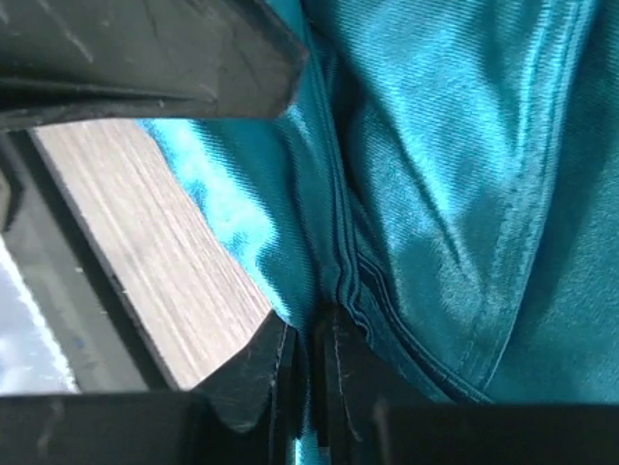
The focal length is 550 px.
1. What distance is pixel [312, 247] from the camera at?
Close to 13.1 cm.
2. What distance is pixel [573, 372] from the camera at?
Close to 11.5 cm.
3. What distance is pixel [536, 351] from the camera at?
Close to 11.8 cm.
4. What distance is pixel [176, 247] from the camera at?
Close to 21.9 cm.
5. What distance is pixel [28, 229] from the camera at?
Close to 34.8 cm.
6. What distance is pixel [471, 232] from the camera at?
Close to 11.7 cm.
